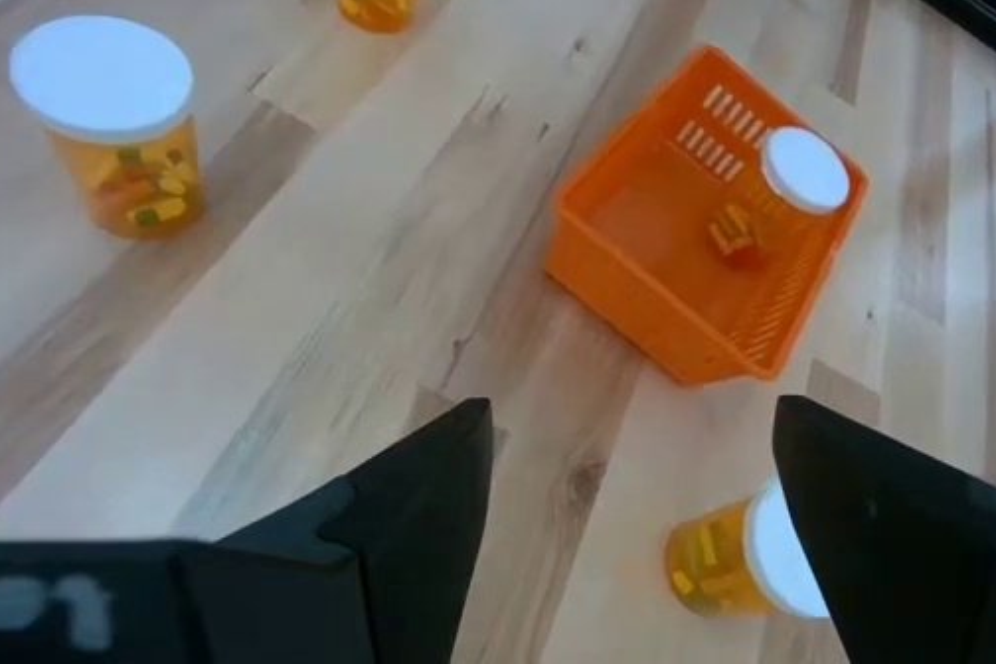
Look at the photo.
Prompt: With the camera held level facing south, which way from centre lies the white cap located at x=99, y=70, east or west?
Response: East

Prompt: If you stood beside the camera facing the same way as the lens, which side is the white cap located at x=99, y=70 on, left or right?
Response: Left

